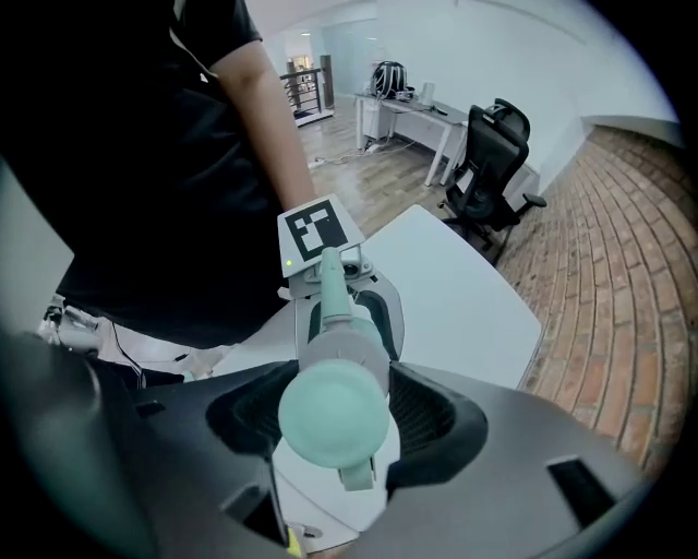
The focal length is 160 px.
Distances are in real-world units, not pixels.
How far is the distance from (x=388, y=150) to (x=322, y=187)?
1209 mm

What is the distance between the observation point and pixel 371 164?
5.742ft

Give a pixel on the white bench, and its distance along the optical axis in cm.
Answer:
(469,289), 39.2 cm

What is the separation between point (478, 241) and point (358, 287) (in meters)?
1.626

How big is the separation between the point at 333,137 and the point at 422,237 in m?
2.735

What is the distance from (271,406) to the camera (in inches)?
2.62

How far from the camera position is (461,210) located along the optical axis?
95.4cm

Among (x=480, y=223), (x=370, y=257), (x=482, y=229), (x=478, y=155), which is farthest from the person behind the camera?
(x=482, y=229)

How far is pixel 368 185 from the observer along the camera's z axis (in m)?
1.593

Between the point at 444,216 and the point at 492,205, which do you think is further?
the point at 444,216

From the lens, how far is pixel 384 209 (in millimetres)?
1452

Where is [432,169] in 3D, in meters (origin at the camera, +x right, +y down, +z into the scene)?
(0.910, -1.172, 1.415)

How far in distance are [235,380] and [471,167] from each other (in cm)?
138.1

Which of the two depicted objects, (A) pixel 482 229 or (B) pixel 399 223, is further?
(A) pixel 482 229

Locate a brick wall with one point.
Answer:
(627, 263)

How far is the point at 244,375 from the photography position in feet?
0.208

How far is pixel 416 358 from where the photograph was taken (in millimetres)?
339

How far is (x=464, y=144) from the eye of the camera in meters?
1.173

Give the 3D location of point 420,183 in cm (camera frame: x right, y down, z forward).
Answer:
(83.9, -109.3, 159.5)
